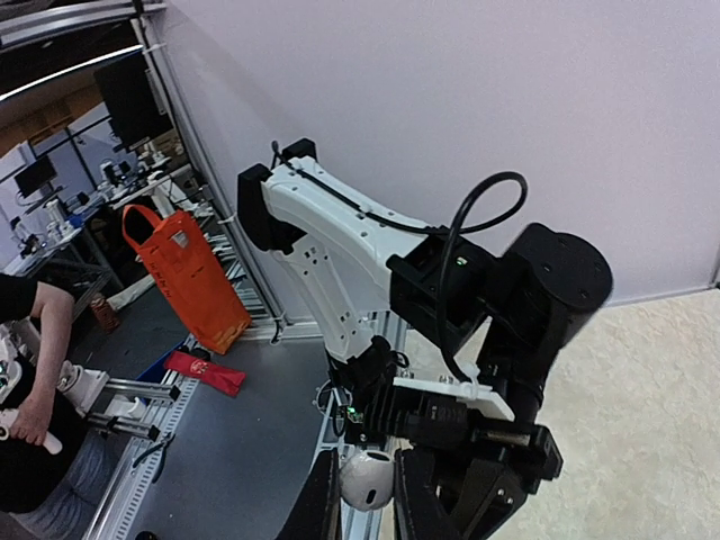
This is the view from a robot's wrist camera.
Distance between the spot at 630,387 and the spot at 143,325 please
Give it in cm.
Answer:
302.4 cm
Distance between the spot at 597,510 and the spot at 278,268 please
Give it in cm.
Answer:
73.4 cm
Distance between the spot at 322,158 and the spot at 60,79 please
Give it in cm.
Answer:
476.8 cm
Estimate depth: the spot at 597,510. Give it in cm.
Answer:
37.8 cm
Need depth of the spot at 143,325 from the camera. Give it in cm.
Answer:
263.1 cm
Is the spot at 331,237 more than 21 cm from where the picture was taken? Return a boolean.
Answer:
true
